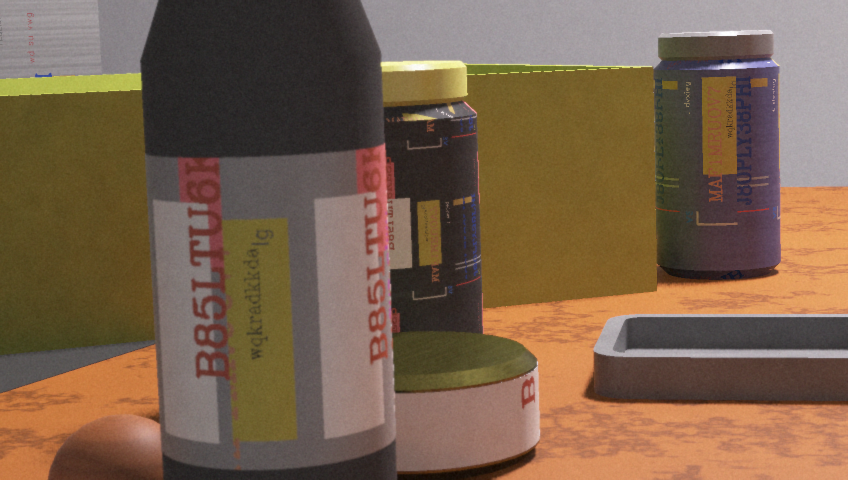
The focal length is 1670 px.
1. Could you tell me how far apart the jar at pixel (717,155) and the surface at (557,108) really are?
10.7 cm.
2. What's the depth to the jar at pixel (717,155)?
91.1 cm.
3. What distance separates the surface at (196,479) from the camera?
40.5 cm.
